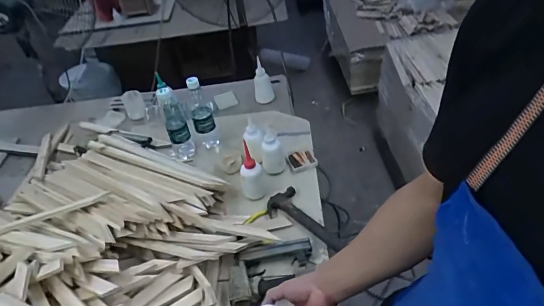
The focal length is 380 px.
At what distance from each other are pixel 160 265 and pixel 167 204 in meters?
0.14

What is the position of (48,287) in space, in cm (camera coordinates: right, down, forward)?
(-43.0, 25.9, 73.4)

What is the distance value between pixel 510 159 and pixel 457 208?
55 mm

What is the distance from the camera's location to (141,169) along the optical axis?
1007 millimetres

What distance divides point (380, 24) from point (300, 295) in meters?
1.80

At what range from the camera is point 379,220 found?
1.822 ft

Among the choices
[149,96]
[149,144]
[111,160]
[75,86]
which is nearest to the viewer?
[111,160]

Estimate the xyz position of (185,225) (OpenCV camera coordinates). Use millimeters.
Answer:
(-193, 163, 856)

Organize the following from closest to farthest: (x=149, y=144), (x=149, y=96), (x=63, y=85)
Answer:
(x=149, y=144)
(x=149, y=96)
(x=63, y=85)

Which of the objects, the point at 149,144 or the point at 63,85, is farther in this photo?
the point at 63,85

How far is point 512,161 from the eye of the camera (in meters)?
0.25

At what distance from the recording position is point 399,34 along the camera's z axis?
194.5 centimetres

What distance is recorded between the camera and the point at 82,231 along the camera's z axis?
82.2cm

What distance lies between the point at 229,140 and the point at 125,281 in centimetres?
49.0

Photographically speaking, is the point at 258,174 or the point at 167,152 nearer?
the point at 258,174

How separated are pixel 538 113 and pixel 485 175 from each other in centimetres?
5.4

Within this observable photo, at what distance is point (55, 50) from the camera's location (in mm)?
2123

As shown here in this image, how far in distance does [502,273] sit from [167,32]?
2084 millimetres

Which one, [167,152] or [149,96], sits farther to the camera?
[149,96]

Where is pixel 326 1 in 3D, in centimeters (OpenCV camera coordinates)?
(30.8, -86.5, 217.8)

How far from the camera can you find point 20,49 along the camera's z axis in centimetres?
150.3

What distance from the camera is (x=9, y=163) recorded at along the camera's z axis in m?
1.27

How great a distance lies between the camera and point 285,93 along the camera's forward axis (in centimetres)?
131.1
